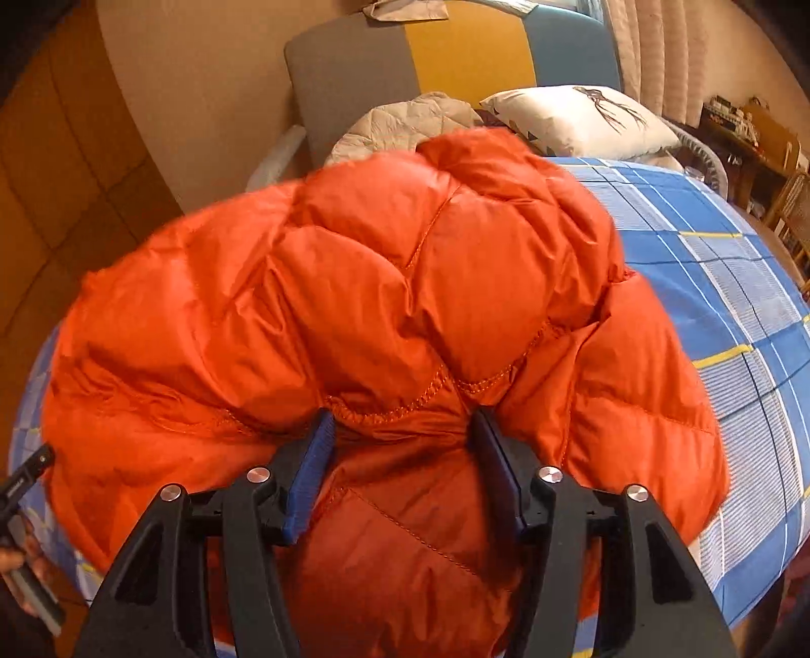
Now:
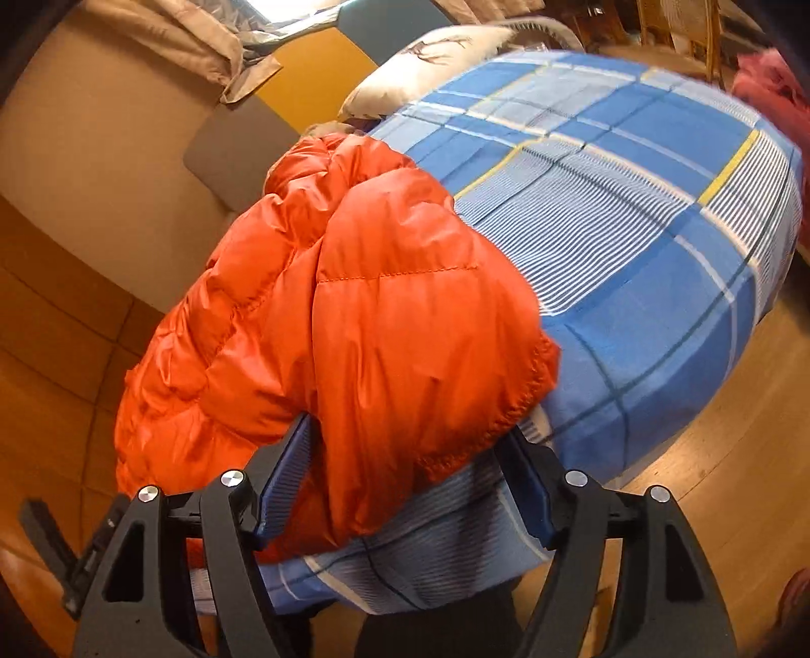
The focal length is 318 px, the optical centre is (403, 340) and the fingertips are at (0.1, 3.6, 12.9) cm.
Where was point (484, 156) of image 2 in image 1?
[710, 327]
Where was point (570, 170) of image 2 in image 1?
[766, 418]
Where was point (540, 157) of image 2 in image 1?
[751, 376]
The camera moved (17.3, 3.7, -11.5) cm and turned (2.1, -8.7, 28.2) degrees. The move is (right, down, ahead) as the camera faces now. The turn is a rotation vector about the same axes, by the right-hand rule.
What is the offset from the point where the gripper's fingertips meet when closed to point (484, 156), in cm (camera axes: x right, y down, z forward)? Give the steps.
In image 1: (710, 327)
Lens distortion: too large to triangulate
Depth by eye ≈ 25.0 cm
Right of the camera ≈ 7.4 cm
Down from the camera ≈ -16.9 cm
Offset = (right, down, depth) - fingertips = (7.4, -16.9, 25.0) - (0.1, 3.6, 12.9) = (7.3, -20.5, 12.1) cm
Would closing now pinch that exact spot? no
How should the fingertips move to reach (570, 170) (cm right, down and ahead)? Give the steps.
In image 1: (766, 418)
Lens distortion: too large to triangulate
Depth by eye ≈ 17.8 cm
Right of the camera ≈ 11.8 cm
Down from the camera ≈ -12.0 cm
Offset = (right, down, depth) - fingertips = (11.8, -12.0, 17.8) - (0.1, 3.6, 12.9) = (11.7, -15.6, 4.9) cm
Would closing now pinch that exact spot? no
